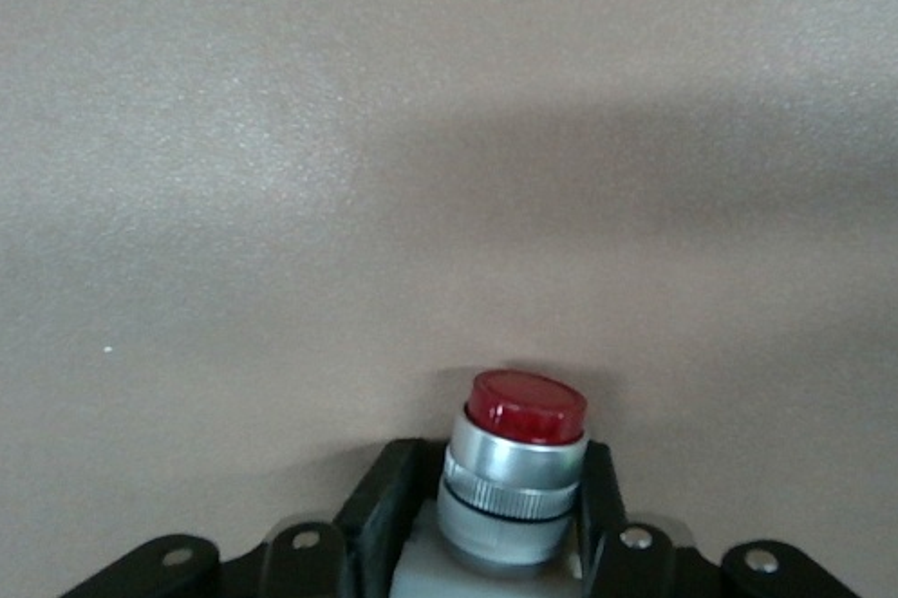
- How wide must the gripper open to fit around the dark red cap @ column 517, row 405 (cm)? Roughly is fine.
- It's about 2 cm across.
